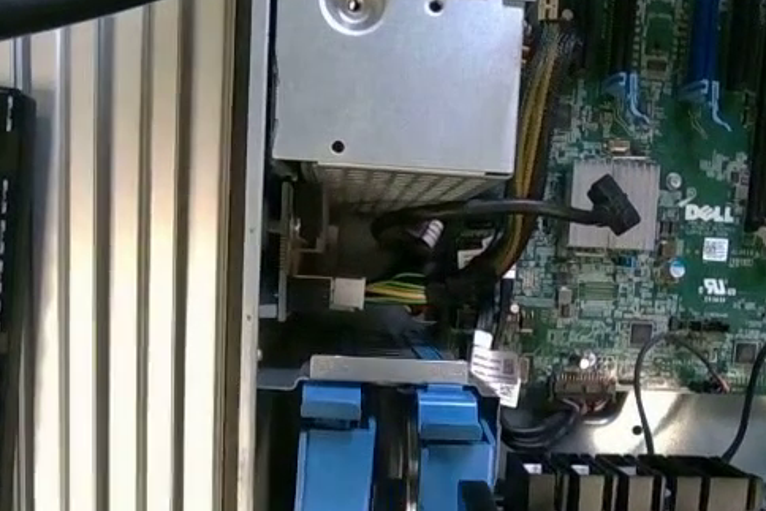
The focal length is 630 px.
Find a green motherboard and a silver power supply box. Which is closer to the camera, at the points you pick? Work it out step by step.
Green motherboard: pixel (708, 280), depth: about 32.3 cm
Silver power supply box: pixel (398, 43), depth: about 15.6 cm
Comparison: 15.6 < 32.3
Closer: silver power supply box
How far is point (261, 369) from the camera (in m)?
0.177
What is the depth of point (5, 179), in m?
0.290
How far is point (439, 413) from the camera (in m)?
0.171
